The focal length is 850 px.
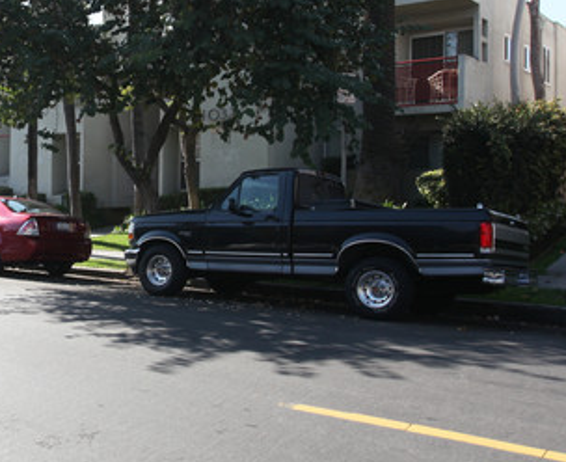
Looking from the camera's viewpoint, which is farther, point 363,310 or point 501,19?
point 501,19

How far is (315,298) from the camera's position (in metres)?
12.4

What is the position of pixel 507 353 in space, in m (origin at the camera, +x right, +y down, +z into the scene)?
(2.06, 1.12, 8.51)

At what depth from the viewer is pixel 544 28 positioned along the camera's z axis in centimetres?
2997

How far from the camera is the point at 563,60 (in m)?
32.5

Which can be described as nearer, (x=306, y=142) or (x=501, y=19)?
(x=306, y=142)

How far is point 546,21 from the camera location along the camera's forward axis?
98.1ft

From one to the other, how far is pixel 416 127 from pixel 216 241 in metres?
13.1

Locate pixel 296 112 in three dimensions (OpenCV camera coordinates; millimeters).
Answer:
(204, -1759, 12771)

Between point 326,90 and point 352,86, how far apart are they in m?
0.47

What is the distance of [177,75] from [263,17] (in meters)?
1.53

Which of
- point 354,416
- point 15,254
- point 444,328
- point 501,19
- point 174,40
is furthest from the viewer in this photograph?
point 501,19

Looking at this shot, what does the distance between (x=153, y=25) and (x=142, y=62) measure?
1.25m

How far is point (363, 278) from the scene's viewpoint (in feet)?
34.7

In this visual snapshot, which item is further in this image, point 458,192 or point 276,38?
point 458,192

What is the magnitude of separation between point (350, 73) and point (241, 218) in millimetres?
4274

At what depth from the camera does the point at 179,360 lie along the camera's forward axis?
24.5 feet

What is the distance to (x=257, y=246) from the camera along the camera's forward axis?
451 inches

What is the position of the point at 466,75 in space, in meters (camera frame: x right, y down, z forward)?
(4.44, -3.82, 21.47)

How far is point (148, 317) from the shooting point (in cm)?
1004

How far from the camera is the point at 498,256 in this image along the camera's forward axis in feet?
33.3

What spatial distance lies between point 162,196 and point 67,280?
1158cm

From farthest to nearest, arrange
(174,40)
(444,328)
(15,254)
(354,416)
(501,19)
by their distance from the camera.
(501,19)
(15,254)
(174,40)
(444,328)
(354,416)
